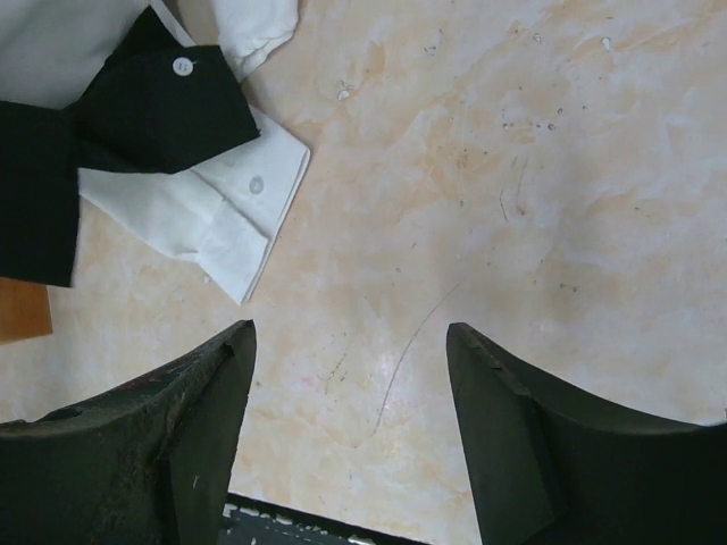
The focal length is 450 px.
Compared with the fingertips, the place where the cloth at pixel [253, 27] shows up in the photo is higher.
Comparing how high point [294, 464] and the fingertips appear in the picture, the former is lower.
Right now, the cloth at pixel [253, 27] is 23.6 cm from the gripper tips.
